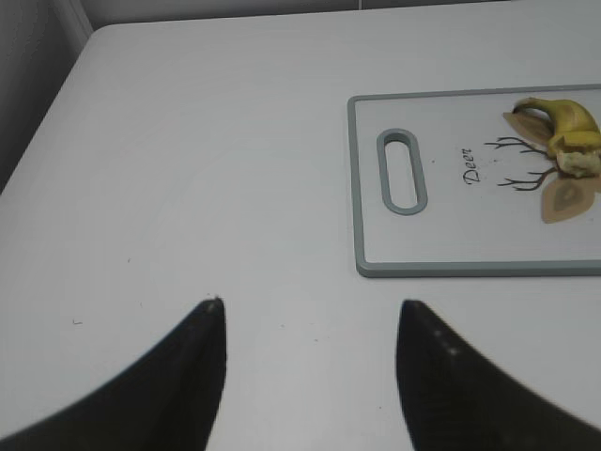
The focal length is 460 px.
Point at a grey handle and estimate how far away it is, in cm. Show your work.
Pixel: (391, 135)
Opposite edges: (379, 174), (422, 169)
Size in the image = √((422 − 379)² + (174 − 169)²) = 43 px
Real size ≈ 4.1 cm
Distance = focal length × real size ÷ size in the image = 460 × 4.1 ÷ 43 = 43.9 cm
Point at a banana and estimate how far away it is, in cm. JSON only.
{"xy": [575, 143], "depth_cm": 41.6}
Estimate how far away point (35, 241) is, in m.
0.434
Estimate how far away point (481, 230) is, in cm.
39.2
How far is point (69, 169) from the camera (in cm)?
49.2
